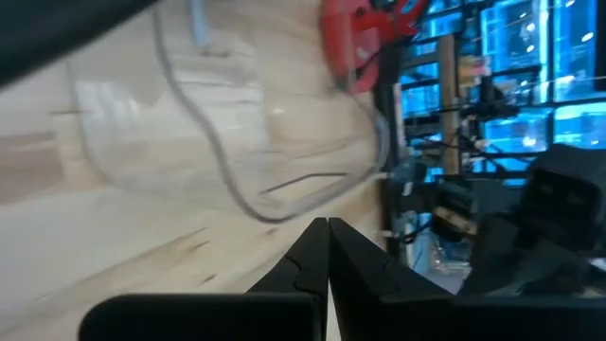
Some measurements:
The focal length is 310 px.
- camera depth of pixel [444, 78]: 64.9 inches
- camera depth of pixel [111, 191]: 6.7 inches
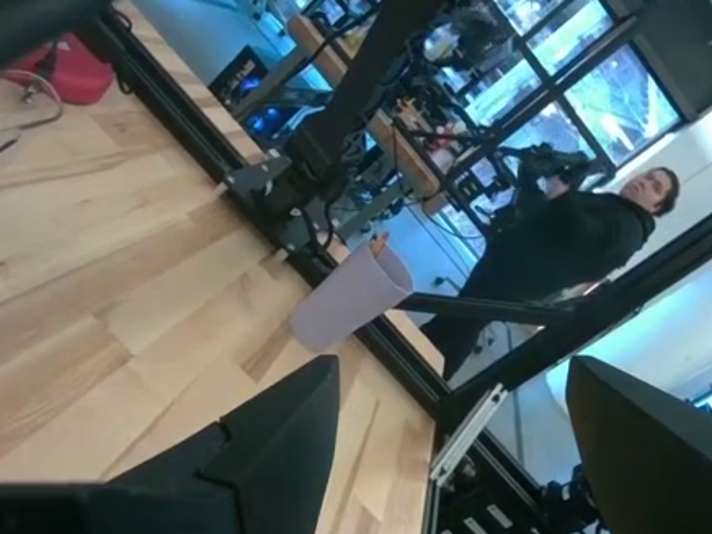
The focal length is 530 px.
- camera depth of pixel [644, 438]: 2.9 inches
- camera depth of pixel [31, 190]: 17.8 inches
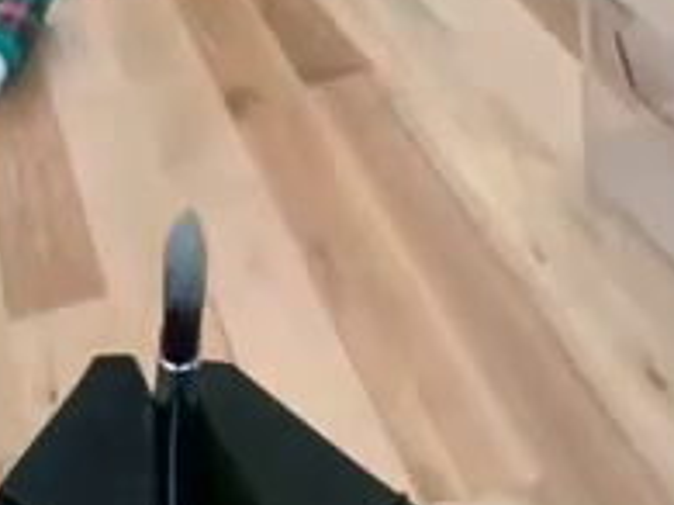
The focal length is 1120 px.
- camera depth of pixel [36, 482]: 3.0 inches
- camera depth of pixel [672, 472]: 17.1 inches
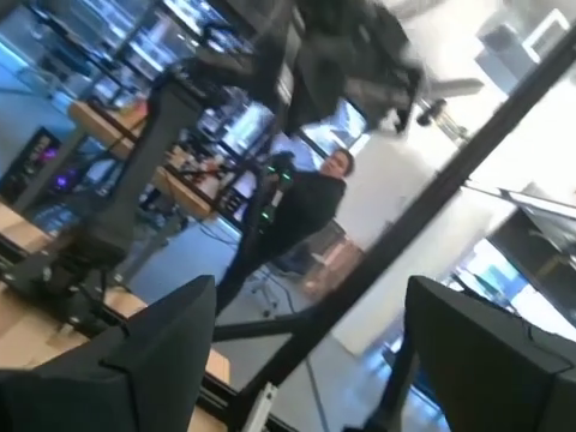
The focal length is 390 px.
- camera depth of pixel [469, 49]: 136.3 inches
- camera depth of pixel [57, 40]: 148.2 inches
